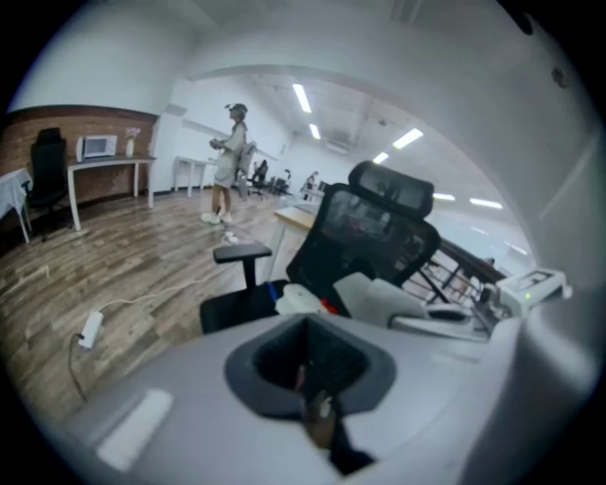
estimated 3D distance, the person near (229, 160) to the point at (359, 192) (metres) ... 1.73
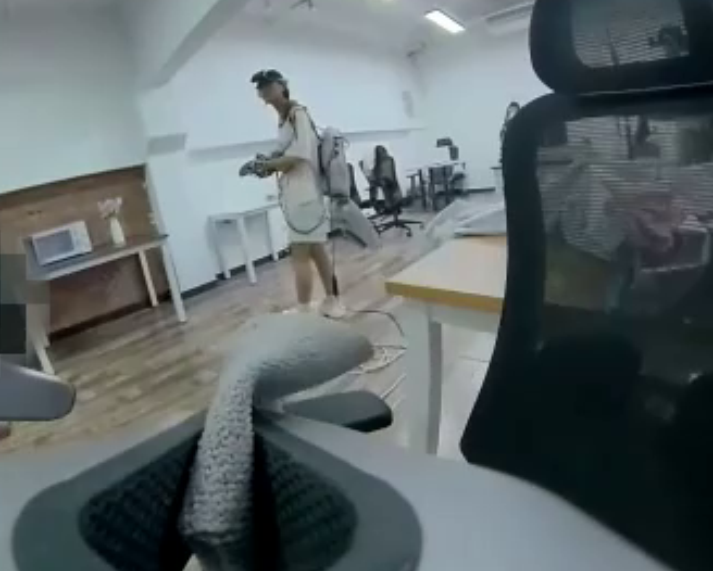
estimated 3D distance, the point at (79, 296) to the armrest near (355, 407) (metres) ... 2.91
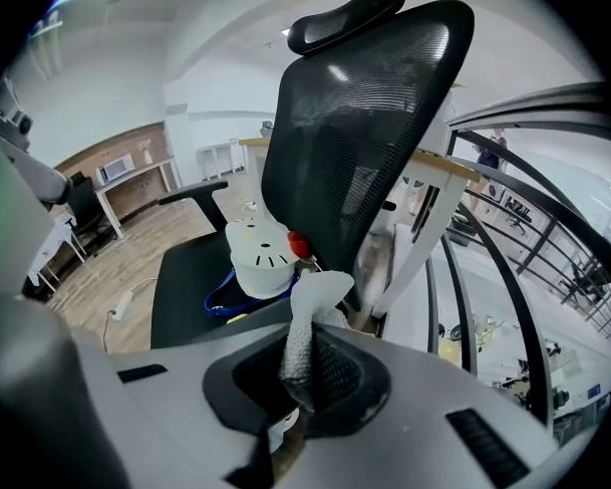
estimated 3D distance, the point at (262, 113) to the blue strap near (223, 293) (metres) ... 4.69
